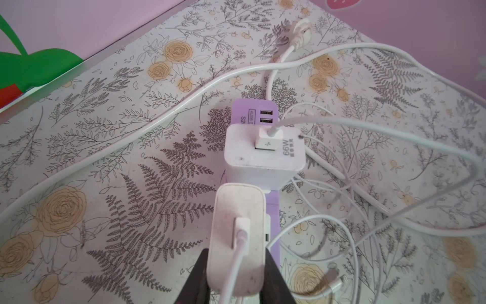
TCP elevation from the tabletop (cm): 7
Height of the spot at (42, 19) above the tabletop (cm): 4
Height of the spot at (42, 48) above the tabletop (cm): 2
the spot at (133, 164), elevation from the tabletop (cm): 0
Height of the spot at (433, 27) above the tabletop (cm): 3
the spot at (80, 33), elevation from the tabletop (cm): 2
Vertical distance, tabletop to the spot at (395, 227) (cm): 0
